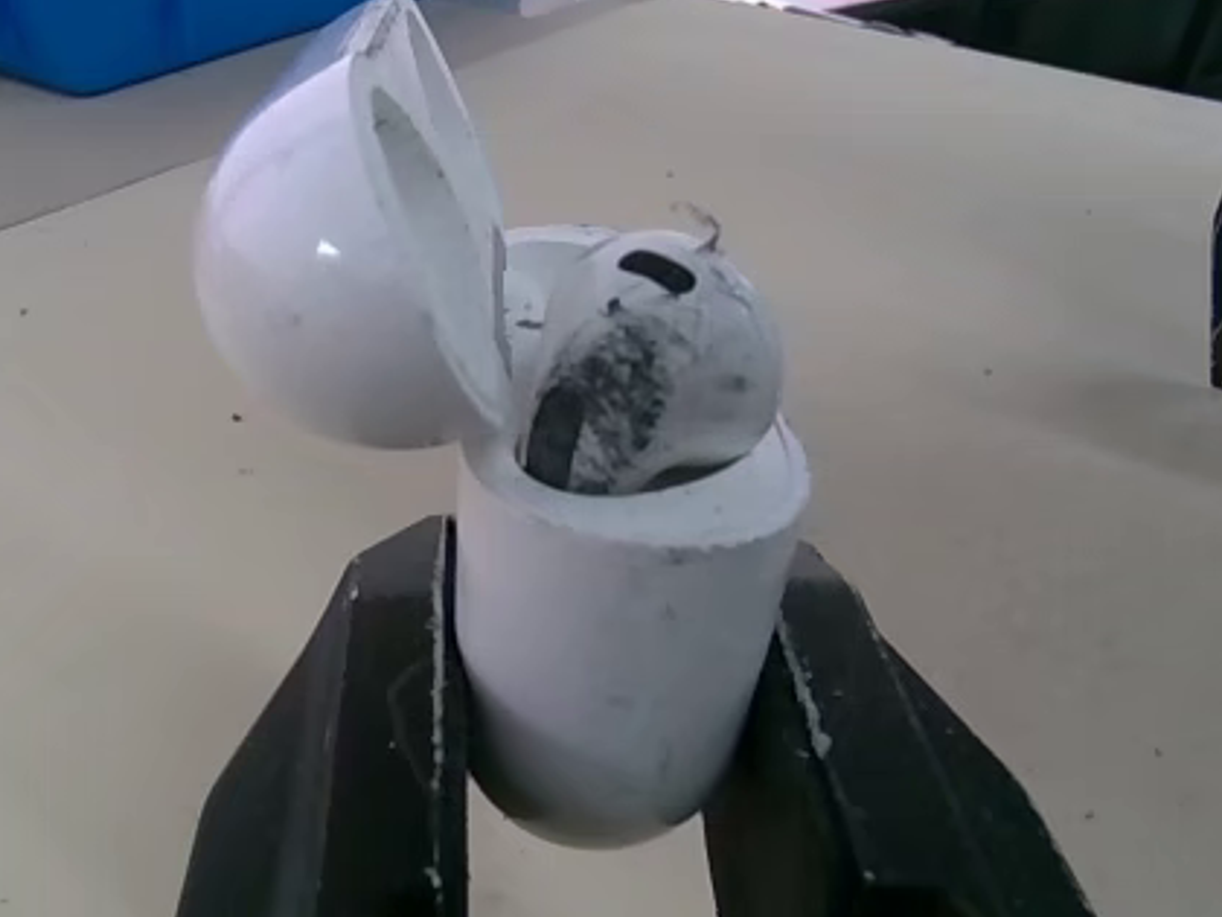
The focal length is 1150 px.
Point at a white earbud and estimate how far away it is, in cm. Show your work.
Location: (659, 379)
Opposite edges: (651, 231), (651, 487)
Span in pixels = 487 - 231 = 256 px
True span ≈ 1.5 cm
Depth = focal length * true span / span in pixels = 1150 * 1.5 / 256 = 6.7 cm
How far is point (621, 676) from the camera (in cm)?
6.6
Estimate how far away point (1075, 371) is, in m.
0.29
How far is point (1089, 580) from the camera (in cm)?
21.7
